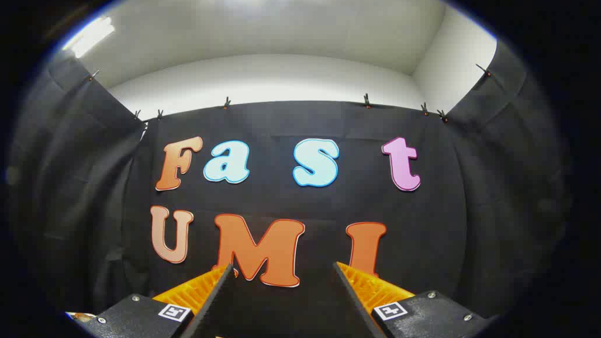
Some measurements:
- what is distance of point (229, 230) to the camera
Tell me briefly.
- About 648 millimetres from the camera.
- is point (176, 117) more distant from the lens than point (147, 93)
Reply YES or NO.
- NO.
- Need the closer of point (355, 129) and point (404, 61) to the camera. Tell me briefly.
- Going with point (355, 129).
